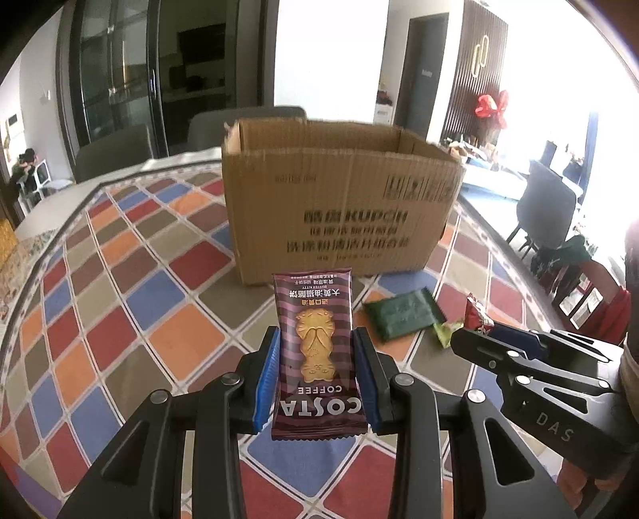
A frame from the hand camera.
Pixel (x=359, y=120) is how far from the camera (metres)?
1.255 metres
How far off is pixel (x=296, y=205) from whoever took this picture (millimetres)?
199 millimetres
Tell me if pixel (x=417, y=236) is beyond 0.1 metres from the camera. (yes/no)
yes
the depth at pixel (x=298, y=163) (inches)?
6.8 inches
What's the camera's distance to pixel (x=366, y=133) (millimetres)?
290 millimetres
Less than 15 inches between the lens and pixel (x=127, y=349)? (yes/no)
yes
